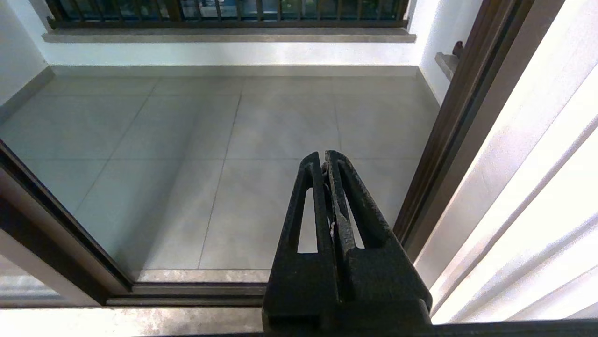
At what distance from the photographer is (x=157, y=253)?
117.7cm

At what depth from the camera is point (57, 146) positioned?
1585 millimetres

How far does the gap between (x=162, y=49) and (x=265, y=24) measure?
0.69 metres

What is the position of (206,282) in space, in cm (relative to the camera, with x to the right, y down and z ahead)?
(-33.7, 40.4, 108.4)

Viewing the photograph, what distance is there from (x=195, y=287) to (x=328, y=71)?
5.198 ft

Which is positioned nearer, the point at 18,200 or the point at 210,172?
the point at 18,200

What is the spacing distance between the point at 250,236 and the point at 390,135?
0.94 metres

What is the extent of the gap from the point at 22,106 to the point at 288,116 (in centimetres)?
163.8

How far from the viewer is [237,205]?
1.33 meters

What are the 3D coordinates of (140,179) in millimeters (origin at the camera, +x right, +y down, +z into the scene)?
(-762, 40, 1434)

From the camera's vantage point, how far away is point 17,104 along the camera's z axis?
1.81 meters

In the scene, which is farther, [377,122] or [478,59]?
[377,122]

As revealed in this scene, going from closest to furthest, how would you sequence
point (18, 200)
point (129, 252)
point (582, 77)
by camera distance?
1. point (582, 77)
2. point (18, 200)
3. point (129, 252)

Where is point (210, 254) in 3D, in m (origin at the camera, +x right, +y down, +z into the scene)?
(-0.350, 0.326, 1.175)

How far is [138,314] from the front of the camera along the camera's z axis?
3.245 ft

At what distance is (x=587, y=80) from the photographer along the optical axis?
316mm

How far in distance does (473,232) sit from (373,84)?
162.3 centimetres

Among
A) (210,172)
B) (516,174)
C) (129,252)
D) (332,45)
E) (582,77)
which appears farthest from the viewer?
(332,45)

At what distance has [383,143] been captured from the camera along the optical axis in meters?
1.60

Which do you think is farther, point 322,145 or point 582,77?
point 322,145

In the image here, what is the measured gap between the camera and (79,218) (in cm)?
128.9

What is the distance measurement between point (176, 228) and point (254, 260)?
1.212 ft

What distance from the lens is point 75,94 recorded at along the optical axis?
1911 millimetres
